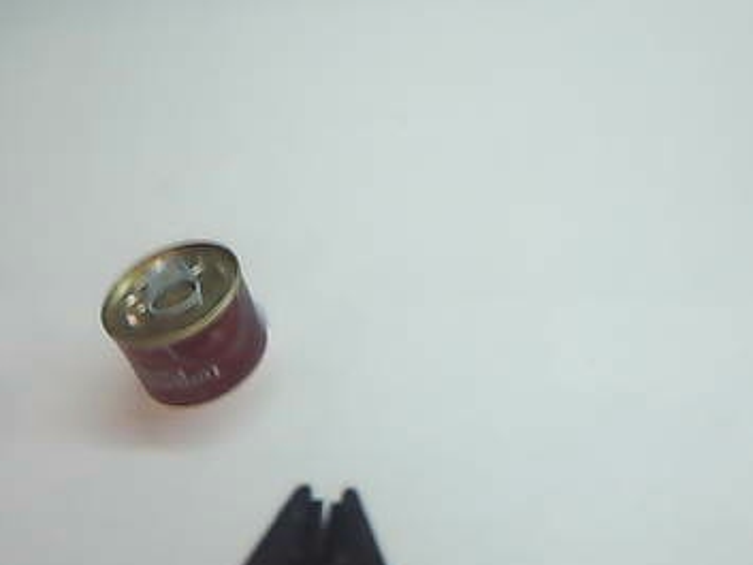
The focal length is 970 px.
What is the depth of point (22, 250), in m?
0.483
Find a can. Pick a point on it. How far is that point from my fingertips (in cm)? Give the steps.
Where the fingertips would meet: pixel (329, 528), depth ≈ 9.6 cm
Can: pixel (182, 318), depth ≈ 35.8 cm
Ahead = object depth - fingertip depth = 35.8 - 9.6 = 26.2 cm
Right of the fingertips ≈ -7.9 cm
Down from the fingertips ≈ 2.5 cm
Distance = √(ahead² + right² + down²) = √(26.2² + (-7.9)² + 2.5²) = 27.5 cm
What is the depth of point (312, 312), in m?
0.399
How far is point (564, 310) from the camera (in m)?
0.368
